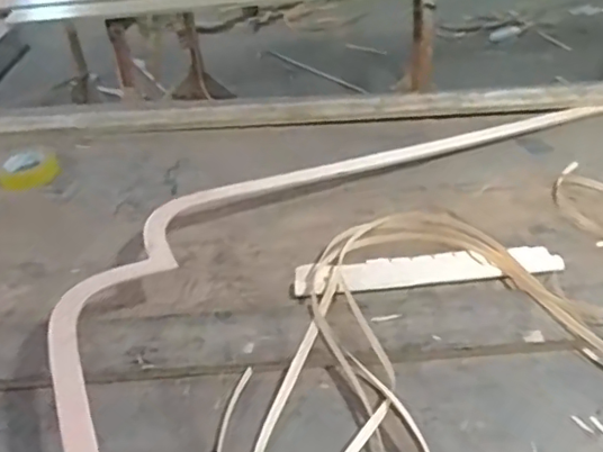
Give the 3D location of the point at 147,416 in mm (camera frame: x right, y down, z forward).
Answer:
(-202, 251, 857)

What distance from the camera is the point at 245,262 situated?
1089 millimetres

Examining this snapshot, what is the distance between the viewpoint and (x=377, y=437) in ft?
2.519

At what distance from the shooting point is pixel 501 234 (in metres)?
1.078

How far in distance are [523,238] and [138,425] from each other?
0.665 meters

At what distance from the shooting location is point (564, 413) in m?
0.778

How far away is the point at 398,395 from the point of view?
81.5cm

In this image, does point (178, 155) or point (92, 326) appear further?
point (178, 155)

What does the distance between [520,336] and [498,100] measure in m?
0.757

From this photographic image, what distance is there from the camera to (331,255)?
3.422ft

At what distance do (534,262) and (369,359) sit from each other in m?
0.333

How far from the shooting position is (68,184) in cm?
137.6

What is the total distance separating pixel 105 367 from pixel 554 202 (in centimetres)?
80.5

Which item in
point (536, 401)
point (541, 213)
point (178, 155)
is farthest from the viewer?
point (178, 155)

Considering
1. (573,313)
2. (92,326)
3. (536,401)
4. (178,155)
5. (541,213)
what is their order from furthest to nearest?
1. (178,155)
2. (541,213)
3. (92,326)
4. (573,313)
5. (536,401)

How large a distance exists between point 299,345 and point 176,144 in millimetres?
722

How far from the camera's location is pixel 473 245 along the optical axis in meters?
1.057

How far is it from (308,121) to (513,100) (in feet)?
1.556

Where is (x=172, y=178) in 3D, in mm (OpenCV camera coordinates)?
(-258, -96, 1301)

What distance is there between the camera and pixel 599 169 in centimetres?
124.2

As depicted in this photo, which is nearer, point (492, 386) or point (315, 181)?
point (492, 386)

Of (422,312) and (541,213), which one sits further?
(541,213)

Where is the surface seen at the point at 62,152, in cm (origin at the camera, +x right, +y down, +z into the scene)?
(-57.2, -17.7, 156.9)
